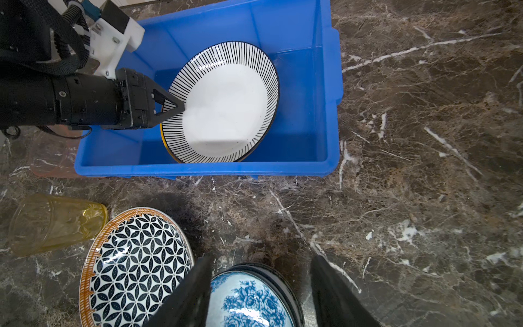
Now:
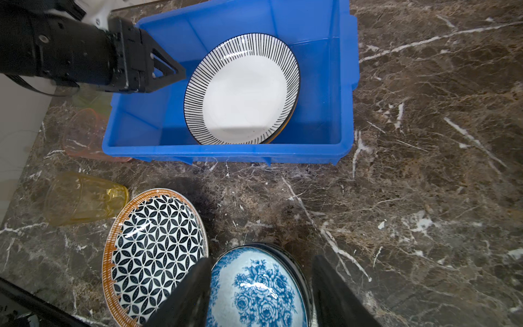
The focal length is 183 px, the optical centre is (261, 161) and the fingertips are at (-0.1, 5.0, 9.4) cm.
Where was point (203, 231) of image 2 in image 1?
[189, 251]
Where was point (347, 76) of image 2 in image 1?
[331, 90]
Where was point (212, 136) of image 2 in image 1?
[194, 152]
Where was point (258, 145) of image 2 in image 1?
[243, 162]
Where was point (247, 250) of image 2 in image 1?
[235, 274]
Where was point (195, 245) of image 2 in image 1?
[181, 265]
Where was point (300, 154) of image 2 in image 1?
[288, 172]
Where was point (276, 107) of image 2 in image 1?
[257, 117]
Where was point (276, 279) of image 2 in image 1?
[266, 300]
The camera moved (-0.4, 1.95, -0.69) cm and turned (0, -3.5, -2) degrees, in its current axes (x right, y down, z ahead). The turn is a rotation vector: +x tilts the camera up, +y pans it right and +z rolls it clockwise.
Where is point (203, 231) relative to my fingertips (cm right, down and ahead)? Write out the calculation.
Match in image 1: (189, 251)
Lens distortion: small, but non-square pixels can throw off triangulation
Estimated depth ≈ 27.6 cm
Right of the camera ≈ -8.9 cm
Down from the camera ≈ 9.8 cm
Offset = (right, down, depth) - fingertips = (-8.9, 9.8, 27.6) - (-0.1, 5.0, 9.4) = (-8.8, 4.8, 18.2) cm
Between the fingers? no
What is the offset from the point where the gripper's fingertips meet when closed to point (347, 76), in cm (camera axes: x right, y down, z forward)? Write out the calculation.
Match in image 1: (331, 90)
Lens distortion: small
Corrected for the turn = (331, 90) rotated by (0, 3.5, 2) degrees = (347, 91)
Parallax in y = 91 - 76 = 15 px
Pixels from centre = 91 - 161 = -70 px
Depth = (focal length × move down - pixels from centre × move ahead) / parallax = (183 × 1.95 - (-70) × (-0.69)) / 15 = (356.85 - 48.3) / 15 = 308.55 / 15 = 20.6 cm
Right of the camera ≈ 9.6 cm
Down from the camera ≈ -9.0 cm
Offset = (right, down, depth) - fingertips = (9.6, -9.0, 20.6) - (-0.1, 5.0, 9.4) = (9.7, -14.0, 11.2) cm
Between the fingers? no
